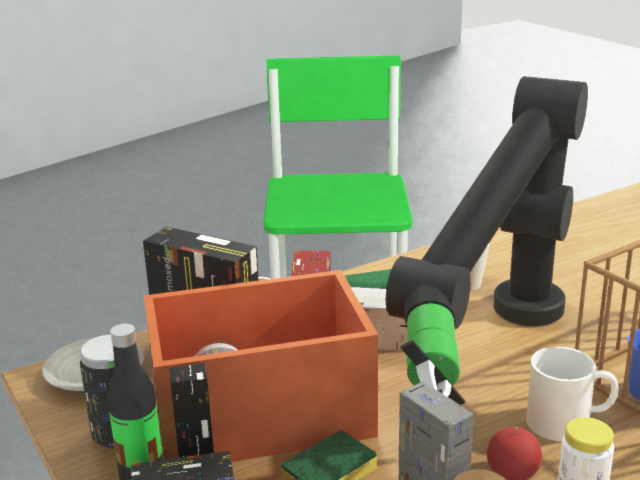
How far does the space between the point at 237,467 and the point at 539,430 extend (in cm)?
42.8

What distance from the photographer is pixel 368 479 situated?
122.3cm

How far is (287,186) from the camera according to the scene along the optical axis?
293.4 centimetres

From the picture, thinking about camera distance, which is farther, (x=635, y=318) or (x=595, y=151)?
(x=595, y=151)

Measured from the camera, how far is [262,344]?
4.652 feet

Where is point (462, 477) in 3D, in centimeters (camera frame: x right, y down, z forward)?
(16.7, 27.9, 107.3)

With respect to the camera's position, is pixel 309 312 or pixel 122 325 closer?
pixel 122 325

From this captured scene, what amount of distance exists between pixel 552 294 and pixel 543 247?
11.1 cm

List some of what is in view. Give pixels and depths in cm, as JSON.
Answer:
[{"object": "mug", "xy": [560, 394], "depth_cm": 125.6}, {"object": "bottle", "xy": [131, 405], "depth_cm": 115.4}]

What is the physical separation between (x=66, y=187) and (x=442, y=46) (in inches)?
127.97

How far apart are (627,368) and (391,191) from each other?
1.594 meters

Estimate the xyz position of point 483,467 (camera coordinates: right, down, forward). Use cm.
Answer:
(22.2, 30.8, 124.0)

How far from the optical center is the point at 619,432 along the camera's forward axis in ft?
4.272

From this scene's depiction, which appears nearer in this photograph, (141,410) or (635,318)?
(141,410)

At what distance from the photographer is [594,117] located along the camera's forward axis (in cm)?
499.9

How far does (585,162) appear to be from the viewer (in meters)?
4.370

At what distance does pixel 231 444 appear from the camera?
125.1 centimetres

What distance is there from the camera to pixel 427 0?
6.234 meters
